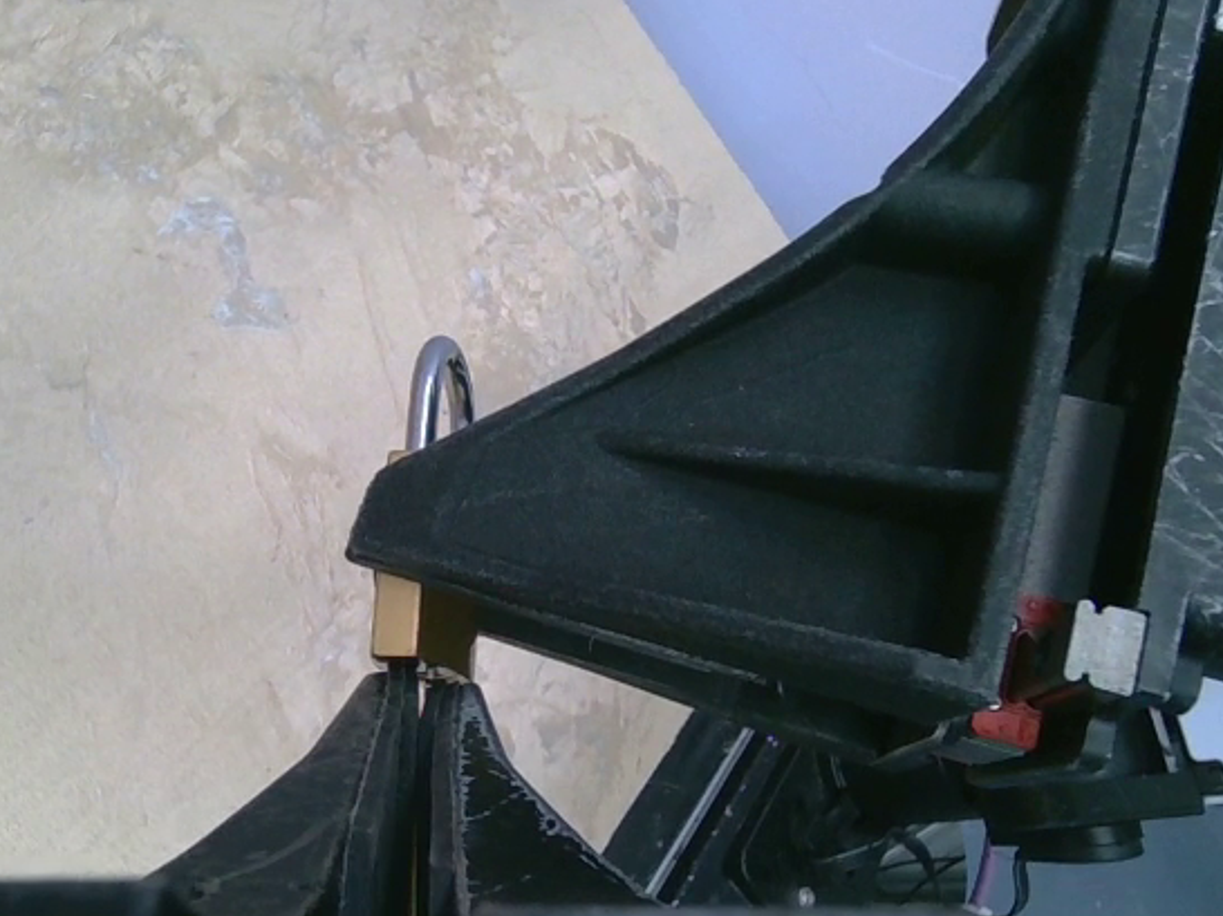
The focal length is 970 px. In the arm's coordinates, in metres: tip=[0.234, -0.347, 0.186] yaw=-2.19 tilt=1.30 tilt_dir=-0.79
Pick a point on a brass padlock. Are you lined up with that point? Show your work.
Brass padlock: pixel (424, 621)
Where the gripper would land if lowered vertically: (424, 699)
Gap right in the image ≈ -0.008 m
Gap up in the image ≈ 0.006 m
Image right, in the arm's axes = (cos(yaw), sin(yaw)) = (cos(-2.19), sin(-2.19)) = (-0.580, -0.814)
Image up, in the arm's axes = (-sin(yaw), cos(yaw)) = (0.814, -0.580)
Move = gap right × image right + gap up × image up = -0.008 × (-0.580, -0.814) + 0.006 × (0.814, -0.580) = (0.010, 0.003) m
New position = tip + move = (0.234, -0.347) + (0.010, 0.003) = (0.244, -0.344) m
Distance to move = √(0.010² + 0.003²) = 0.010 m
Lined up (within 0.02 m)? 0.010 < 0.02, so yes
